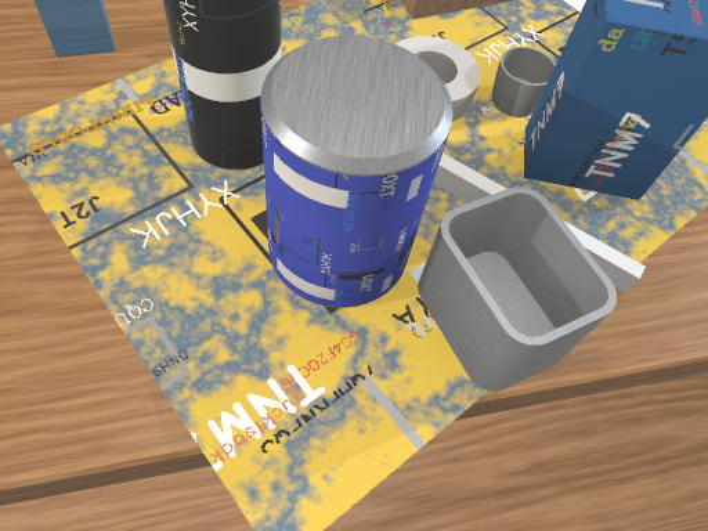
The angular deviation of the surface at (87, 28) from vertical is 0 deg.
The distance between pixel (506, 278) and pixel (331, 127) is 14.6 cm.
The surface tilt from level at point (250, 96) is 90 deg.
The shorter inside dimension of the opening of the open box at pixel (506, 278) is 5.0 cm.
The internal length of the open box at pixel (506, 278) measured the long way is 6.6 cm.
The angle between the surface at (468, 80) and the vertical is 89 deg.
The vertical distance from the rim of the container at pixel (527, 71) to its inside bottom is 2.2 cm.
